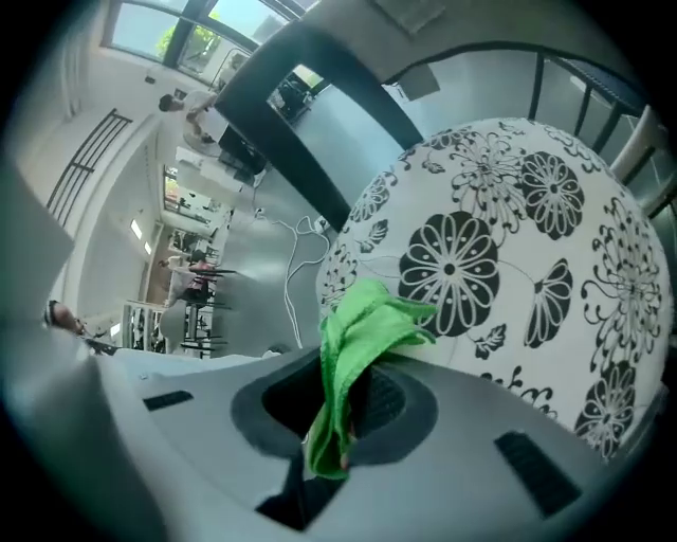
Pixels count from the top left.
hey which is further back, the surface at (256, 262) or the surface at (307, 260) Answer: the surface at (256, 262)
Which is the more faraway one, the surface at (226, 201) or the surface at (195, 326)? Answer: the surface at (226, 201)
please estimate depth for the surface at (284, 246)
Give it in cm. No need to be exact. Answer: 118cm
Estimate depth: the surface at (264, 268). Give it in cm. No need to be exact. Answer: 131cm
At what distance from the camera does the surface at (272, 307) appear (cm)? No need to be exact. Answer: 110cm
